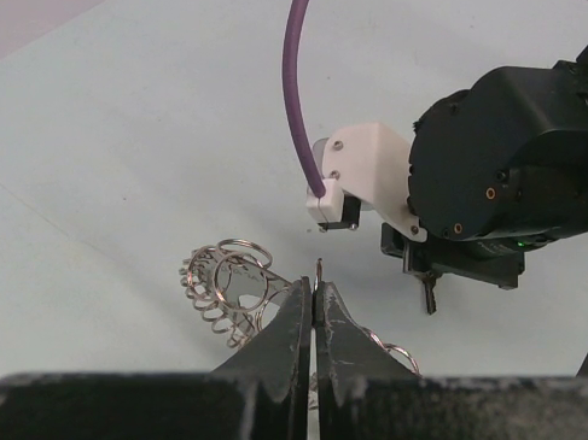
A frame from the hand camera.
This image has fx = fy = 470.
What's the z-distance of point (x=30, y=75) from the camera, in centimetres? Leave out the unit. 57.3
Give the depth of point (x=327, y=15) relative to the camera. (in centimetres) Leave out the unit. 62.3
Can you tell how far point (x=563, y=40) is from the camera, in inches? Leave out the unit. 22.7
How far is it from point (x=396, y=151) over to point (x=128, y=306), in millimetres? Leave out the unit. 258
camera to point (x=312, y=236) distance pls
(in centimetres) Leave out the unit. 42.9
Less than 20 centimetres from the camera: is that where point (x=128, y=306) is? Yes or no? No
